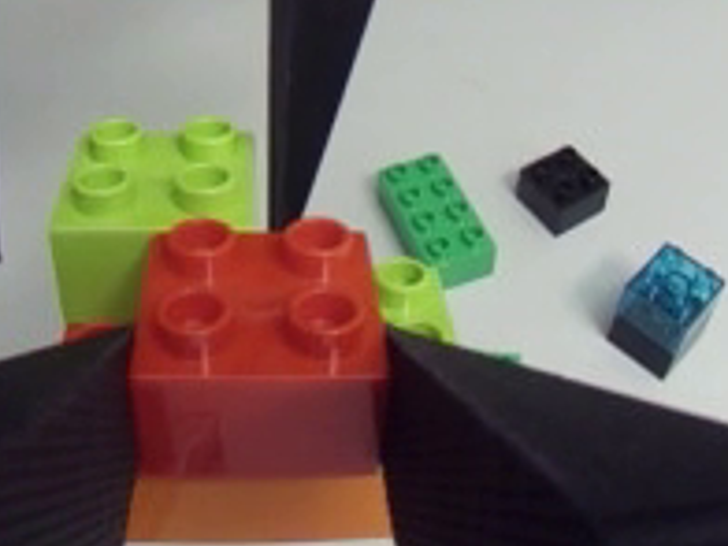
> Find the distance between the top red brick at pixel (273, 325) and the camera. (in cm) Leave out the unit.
11
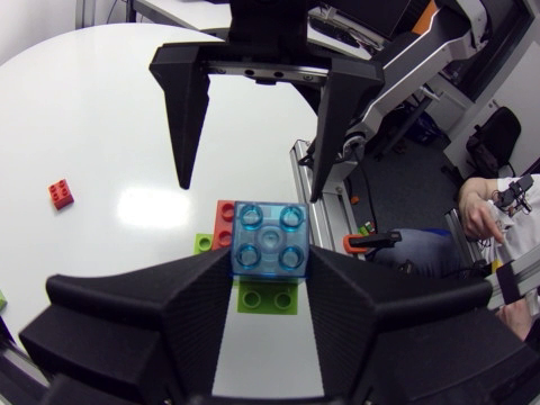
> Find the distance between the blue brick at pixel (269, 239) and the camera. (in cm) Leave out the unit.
10
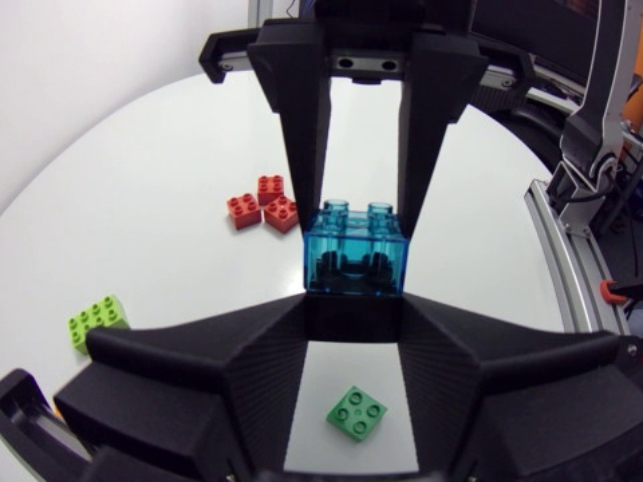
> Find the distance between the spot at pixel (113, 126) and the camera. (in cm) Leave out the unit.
51
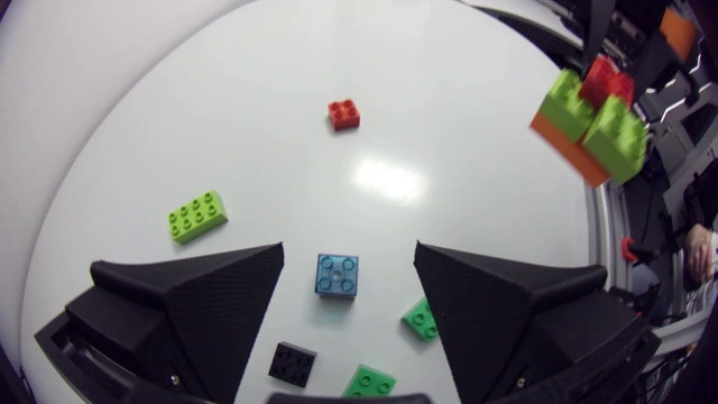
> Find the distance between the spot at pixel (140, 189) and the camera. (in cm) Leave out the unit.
26
